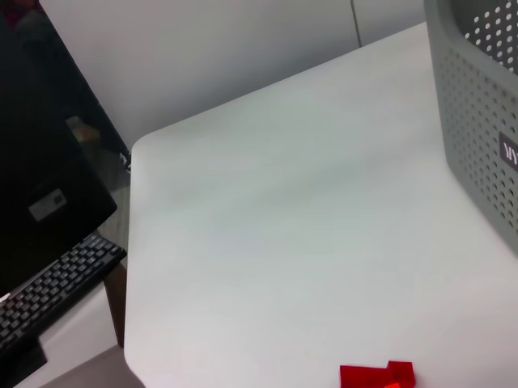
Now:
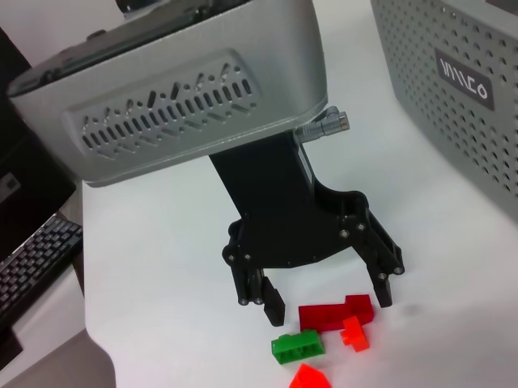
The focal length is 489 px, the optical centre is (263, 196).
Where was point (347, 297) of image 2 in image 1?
[390, 362]
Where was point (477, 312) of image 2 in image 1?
out of view
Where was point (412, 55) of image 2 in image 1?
[473, 132]
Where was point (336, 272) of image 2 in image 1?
[378, 334]
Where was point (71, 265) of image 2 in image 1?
[102, 282]
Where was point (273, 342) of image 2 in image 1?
out of view
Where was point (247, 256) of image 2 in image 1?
moved
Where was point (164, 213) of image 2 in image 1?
[209, 250]
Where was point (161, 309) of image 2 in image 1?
[200, 347]
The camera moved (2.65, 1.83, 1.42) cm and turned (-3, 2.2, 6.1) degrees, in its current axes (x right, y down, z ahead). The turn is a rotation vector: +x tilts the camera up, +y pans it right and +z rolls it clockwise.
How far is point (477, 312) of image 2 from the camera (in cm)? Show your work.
In image 1: out of view, so can't triangulate
Depth by eye ≈ 29.3 cm
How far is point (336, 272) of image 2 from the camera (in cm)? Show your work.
In image 1: (378, 334)
Lens distortion: small
Without the rotation = (378, 334) rotated by (3, -2.2, -6.1) degrees = (369, 294)
Disparity in x = 369 − 336 = 33 px
Pixels from centre = 369 − 263 = 106 px
Depth = (focal length × move right − pixels from centre × move ahead) ÷ disparity = (489 × 2.65 − 106 × 1.42) ÷ 33 = (1295.85 − 150.52) ÷ 33 = 1145.33 ÷ 33 = 34.7 cm
